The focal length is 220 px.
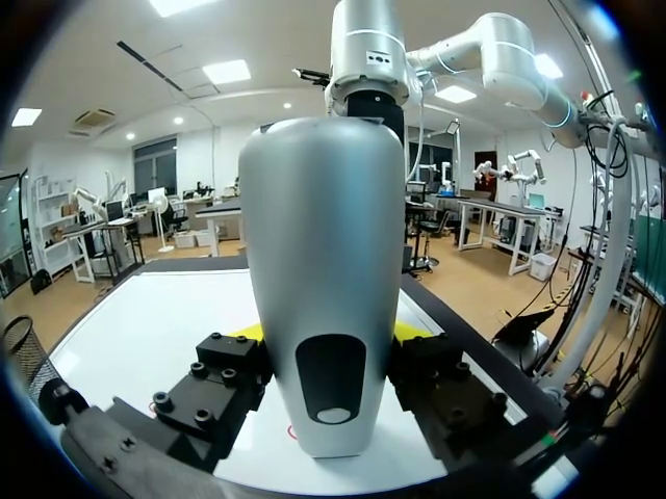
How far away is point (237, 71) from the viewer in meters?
2.101

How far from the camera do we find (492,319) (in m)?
1.295

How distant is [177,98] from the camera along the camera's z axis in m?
2.341

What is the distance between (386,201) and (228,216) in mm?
1505

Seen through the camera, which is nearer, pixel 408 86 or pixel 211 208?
pixel 408 86

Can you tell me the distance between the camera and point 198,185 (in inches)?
145.11

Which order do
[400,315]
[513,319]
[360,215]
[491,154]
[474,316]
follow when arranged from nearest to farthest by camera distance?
1. [360,215]
2. [400,315]
3. [513,319]
4. [474,316]
5. [491,154]

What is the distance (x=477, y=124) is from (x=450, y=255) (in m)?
3.786

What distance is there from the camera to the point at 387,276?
7.1 centimetres

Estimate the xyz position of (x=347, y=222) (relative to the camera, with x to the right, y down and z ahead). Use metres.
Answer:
(0.004, -0.006, 0.061)

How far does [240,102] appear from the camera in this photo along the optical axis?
10.352 ft

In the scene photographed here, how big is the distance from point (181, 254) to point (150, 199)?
9.571 ft

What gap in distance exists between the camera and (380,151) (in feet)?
0.198

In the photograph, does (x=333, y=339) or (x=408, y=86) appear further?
(x=408, y=86)

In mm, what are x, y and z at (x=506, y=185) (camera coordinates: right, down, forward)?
(4463, -1472, 4224)

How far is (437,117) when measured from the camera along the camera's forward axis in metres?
4.115

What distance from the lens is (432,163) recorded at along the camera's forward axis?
5.136 m

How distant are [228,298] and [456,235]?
11.900 feet

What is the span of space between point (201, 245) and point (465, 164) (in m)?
6.642

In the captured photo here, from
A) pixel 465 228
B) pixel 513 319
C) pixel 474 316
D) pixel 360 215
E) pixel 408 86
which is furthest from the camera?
pixel 465 228

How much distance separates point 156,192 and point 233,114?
9.136ft

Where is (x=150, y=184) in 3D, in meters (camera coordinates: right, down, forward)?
(-4.854, -1.552, 4.212)

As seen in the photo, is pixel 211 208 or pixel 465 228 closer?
pixel 211 208
